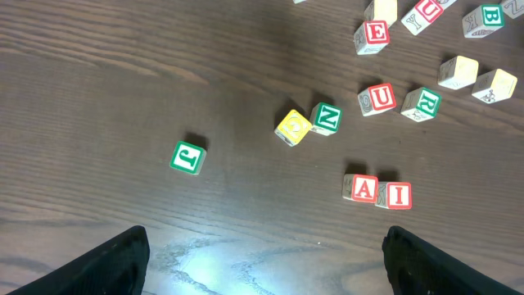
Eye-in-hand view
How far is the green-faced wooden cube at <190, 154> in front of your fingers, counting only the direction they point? The green-faced wooden cube at <190, 154> is 187mm ahead.
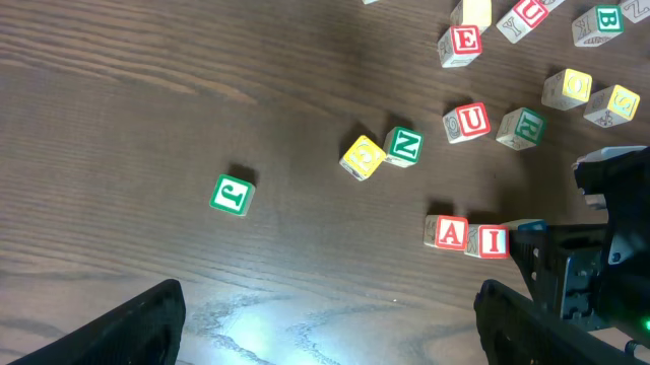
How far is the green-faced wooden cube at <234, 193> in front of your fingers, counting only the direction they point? The green-faced wooden cube at <234, 193> is 186mm ahead.
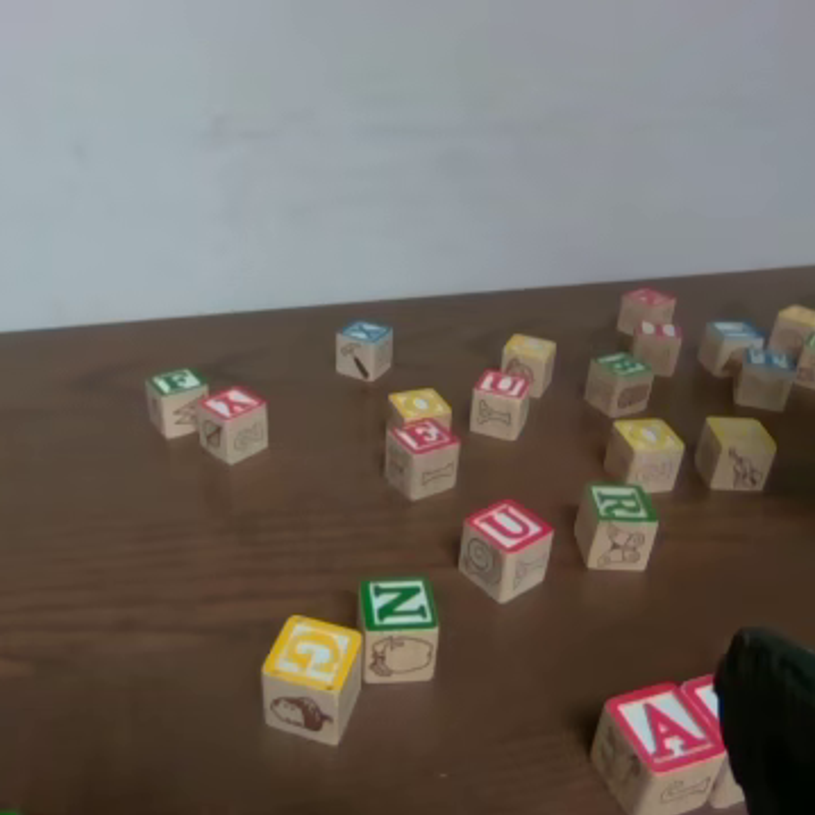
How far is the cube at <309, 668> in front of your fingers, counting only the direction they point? The cube at <309, 668> is 127mm ahead.
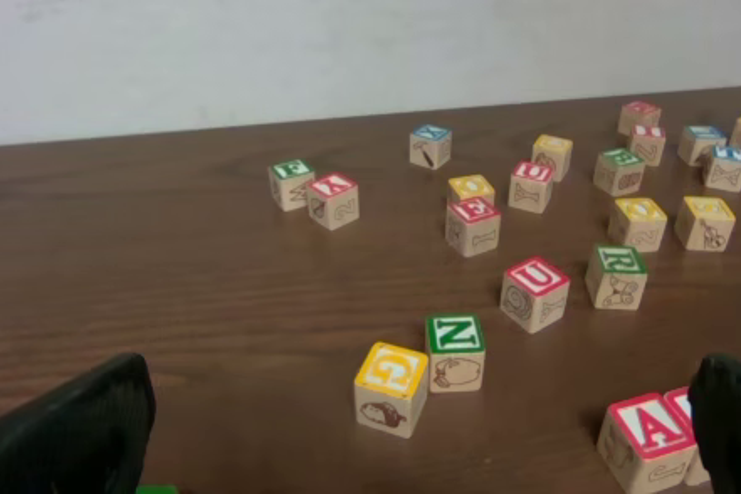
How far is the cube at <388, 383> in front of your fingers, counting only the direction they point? The cube at <388, 383> is 126mm ahead.
